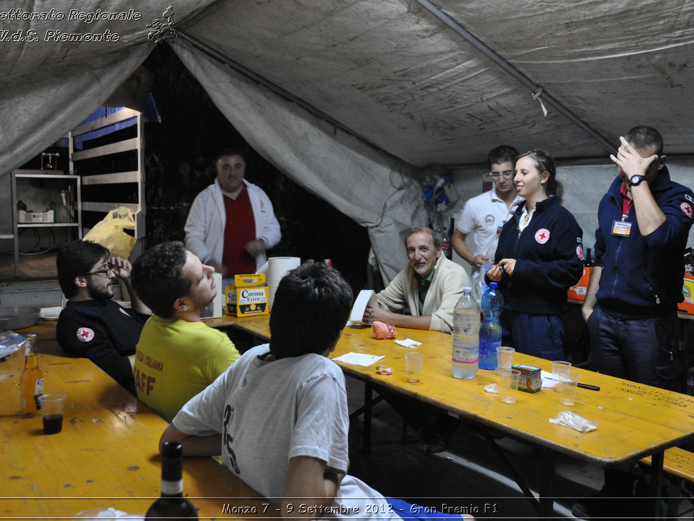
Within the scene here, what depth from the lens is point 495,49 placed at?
10.8 ft

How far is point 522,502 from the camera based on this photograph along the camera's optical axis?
2.99 meters

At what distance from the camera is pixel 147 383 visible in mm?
2018

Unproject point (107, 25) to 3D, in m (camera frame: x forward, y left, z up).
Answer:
(3.11, 1.32, 1.29)

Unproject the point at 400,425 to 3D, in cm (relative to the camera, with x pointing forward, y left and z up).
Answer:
(407, -39, -120)

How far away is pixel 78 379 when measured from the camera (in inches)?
93.3

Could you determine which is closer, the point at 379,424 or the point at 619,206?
the point at 619,206

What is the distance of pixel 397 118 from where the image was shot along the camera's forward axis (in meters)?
4.52

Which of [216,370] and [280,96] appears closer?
[216,370]

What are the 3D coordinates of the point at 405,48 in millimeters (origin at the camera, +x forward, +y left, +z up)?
(3465, -362, 1314)

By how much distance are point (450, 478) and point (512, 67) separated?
8.20 feet

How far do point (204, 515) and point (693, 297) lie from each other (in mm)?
3574

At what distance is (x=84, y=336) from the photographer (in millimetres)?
2659

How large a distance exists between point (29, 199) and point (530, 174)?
7796mm

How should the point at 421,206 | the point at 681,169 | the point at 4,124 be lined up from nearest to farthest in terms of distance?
1. the point at 4,124
2. the point at 681,169
3. the point at 421,206

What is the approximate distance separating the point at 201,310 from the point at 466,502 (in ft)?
6.07

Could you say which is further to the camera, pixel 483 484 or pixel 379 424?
pixel 379 424

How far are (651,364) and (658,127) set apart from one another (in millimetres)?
1788

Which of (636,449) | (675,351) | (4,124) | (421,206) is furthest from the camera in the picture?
(421,206)

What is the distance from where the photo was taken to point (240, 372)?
5.03ft

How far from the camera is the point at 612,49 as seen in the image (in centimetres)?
295

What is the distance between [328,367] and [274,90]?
11.6 ft

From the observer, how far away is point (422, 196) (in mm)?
5612
